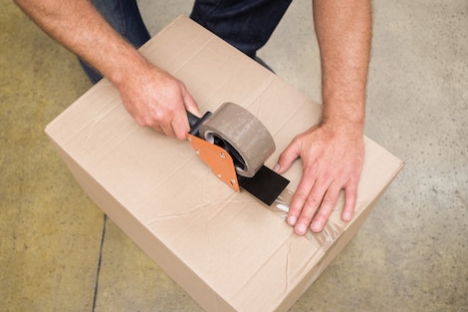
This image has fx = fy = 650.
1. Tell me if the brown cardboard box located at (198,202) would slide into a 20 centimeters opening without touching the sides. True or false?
false
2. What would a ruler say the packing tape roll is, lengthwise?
10.4 centimeters
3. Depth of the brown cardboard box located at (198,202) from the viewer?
103.8 centimeters
